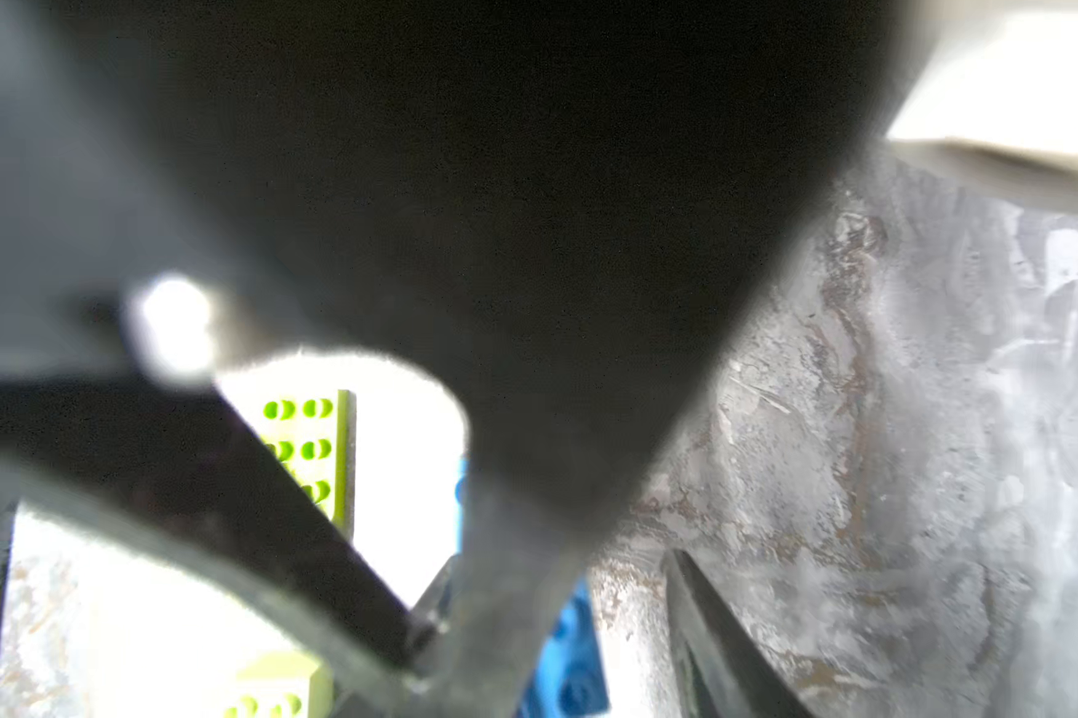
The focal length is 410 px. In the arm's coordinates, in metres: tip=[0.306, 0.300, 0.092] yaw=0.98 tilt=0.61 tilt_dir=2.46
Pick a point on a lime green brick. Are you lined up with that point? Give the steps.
Lime green brick: pixel (301, 427)
Spot straight below the gripper: (562, 496)
Error right in the picture ≈ -0.113 m
Error up in the picture ≈ 0.027 m
Picture right, in the arm's axes = (cos(yaw), sin(yaw)) = (cos(0.98), sin(0.98)) = (0.557, 0.830)
Picture up, in the arm's axes = (-sin(yaw), cos(yaw)) = (-0.830, 0.557)
Move = error right × picture right + error up × picture up = -0.113 × (0.557, 0.830) + 0.027 × (-0.830, 0.557) = (-0.085, -0.079) m
Goal = tip + move = (0.306, 0.300) + (-0.085, -0.079) = (0.221, 0.221) m
Distance to move = √((-0.085)² + (-0.079)²) = 0.116 m
Lined up (within 0.02 m)? 0.116 ≥ 0.02, so no
